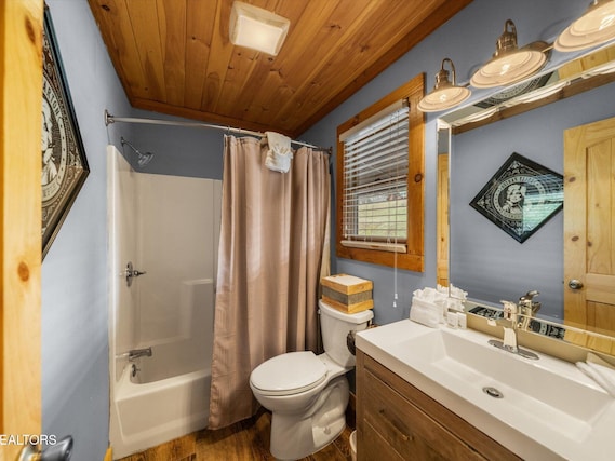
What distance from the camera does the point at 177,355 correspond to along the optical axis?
2123 mm

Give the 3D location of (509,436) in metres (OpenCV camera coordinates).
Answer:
(0.48, 0.49, 0.59)

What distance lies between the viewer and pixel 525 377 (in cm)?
86

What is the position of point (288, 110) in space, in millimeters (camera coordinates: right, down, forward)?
(-172, -1042, 2150)

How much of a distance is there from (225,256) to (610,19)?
189cm

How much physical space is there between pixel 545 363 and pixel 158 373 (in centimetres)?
245

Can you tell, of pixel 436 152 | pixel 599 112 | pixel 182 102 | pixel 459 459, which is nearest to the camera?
pixel 459 459

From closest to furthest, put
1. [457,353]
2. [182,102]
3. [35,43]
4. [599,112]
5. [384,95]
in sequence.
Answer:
[35,43] < [599,112] < [457,353] < [384,95] < [182,102]

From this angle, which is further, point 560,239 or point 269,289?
point 269,289

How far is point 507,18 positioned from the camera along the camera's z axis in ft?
3.33

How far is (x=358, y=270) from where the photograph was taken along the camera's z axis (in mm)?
1778

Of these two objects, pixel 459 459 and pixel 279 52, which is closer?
pixel 459 459

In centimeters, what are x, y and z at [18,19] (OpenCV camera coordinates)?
(-49, -36, 41)

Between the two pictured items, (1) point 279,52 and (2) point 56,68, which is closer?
(2) point 56,68

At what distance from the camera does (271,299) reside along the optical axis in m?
1.81

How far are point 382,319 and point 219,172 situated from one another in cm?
194

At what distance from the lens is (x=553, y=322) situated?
900 mm

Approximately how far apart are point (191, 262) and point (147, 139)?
1140 millimetres

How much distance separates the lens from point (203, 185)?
228cm

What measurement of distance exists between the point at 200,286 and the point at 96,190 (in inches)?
49.9

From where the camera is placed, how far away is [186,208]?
7.30 feet

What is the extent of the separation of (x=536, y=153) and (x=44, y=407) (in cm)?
186

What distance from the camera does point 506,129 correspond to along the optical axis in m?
1.04
